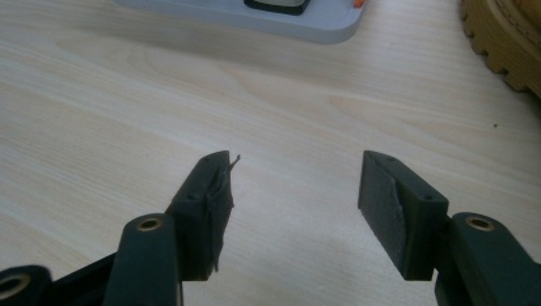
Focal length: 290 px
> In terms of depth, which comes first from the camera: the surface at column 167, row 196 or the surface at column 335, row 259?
The surface at column 335, row 259
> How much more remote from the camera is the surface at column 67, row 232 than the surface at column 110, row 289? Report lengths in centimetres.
Approx. 11.4 cm
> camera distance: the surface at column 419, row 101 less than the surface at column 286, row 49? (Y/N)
Y
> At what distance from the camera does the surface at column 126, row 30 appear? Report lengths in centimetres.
Approx. 24.7 cm
